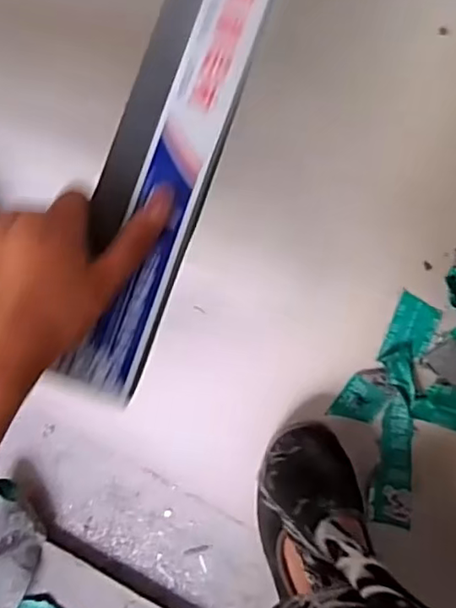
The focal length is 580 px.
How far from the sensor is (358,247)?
53.6 cm

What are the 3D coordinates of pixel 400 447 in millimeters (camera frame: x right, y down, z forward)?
(164, 134, 564)

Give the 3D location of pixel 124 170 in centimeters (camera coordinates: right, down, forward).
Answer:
(-6.5, -8.4, 36.0)

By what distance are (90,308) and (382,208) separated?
11.99 inches

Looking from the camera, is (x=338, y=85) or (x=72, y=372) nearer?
(x=72, y=372)

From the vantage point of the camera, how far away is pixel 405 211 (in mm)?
526

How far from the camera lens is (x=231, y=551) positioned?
0.588m

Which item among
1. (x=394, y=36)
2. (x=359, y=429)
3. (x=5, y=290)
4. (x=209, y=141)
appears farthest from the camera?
(x=359, y=429)

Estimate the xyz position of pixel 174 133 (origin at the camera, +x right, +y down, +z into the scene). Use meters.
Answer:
(-0.034, -0.107, 0.357)

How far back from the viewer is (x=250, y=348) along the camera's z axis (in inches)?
22.20

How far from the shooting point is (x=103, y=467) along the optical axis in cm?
59.5

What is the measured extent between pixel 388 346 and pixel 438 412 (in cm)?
7.9

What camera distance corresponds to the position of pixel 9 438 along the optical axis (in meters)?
0.590

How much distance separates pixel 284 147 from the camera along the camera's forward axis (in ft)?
1.703

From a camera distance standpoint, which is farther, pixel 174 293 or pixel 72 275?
pixel 174 293

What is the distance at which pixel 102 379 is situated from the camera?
36.8 cm

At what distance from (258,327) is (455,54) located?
30.8 cm

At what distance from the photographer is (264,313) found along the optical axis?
1.835ft

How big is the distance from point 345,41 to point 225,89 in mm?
205

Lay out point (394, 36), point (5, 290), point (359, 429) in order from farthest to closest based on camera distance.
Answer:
point (359, 429) → point (394, 36) → point (5, 290)

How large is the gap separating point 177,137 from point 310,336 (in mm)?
264

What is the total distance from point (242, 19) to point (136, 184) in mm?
124

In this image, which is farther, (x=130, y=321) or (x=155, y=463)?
(x=155, y=463)
